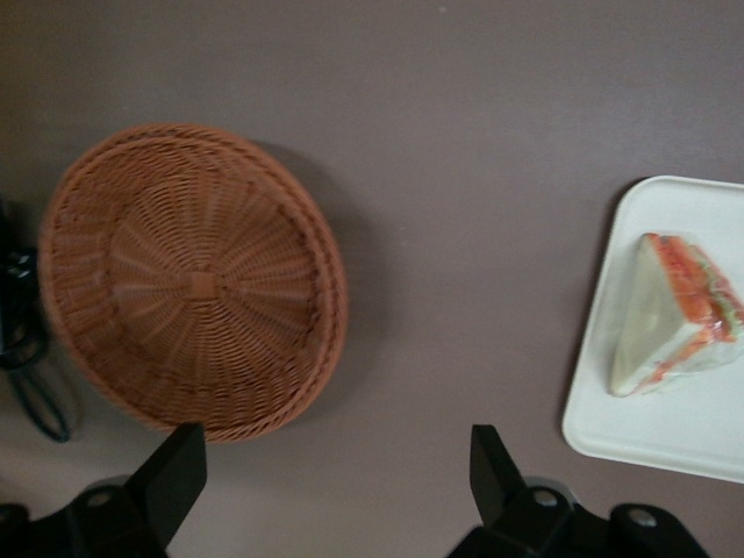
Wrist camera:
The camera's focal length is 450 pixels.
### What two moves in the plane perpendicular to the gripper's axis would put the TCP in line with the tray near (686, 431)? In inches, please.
12.1 to the right, 5.0 down

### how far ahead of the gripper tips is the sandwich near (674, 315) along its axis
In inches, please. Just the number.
6.8

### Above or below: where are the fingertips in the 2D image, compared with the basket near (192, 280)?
below

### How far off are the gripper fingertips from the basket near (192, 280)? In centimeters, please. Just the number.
33.0

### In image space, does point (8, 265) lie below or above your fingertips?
above

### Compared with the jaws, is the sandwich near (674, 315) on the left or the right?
right

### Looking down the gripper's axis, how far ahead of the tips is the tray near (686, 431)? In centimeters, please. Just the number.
24.0

